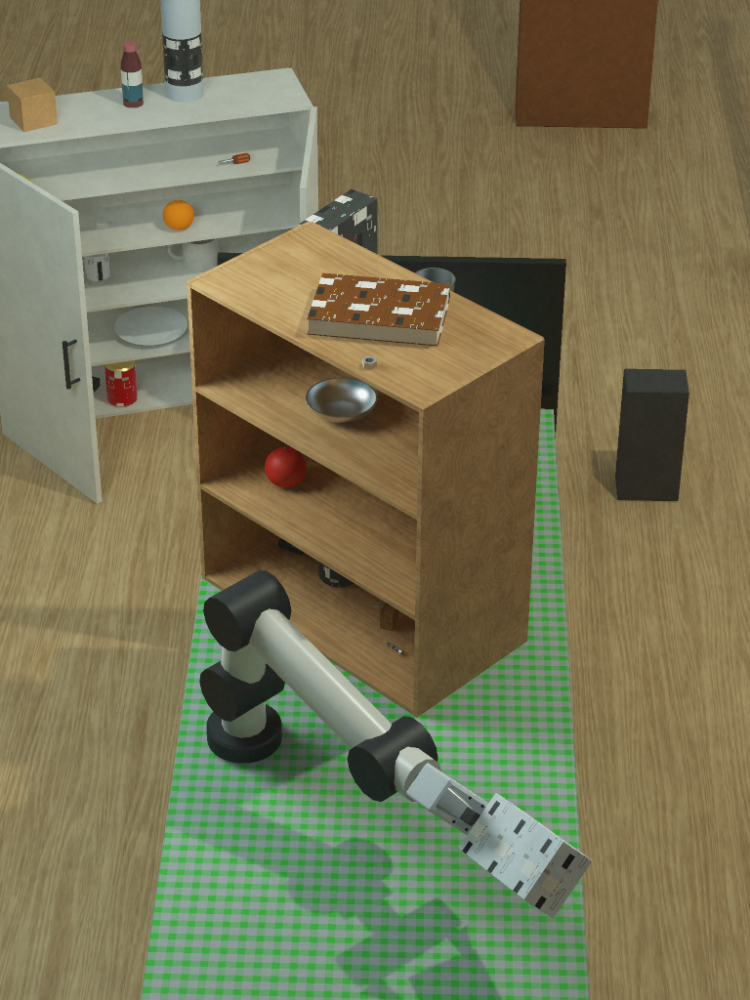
viewer distance to the block at (389,617) = 3.83 meters
measured depth of the book at (379,309) = 3.50 meters
camera range to the point at (315,500) = 3.81 meters
measured depth of the bowl at (341,399) = 3.69 meters
depth diff the point at (590,96) - the box at (524,855) = 3.61 meters
nearest to cam (the point at (519,585)|the point at (737,593)) = The point at (519,585)
the point at (221,903) or the point at (619,445) in front = The point at (221,903)
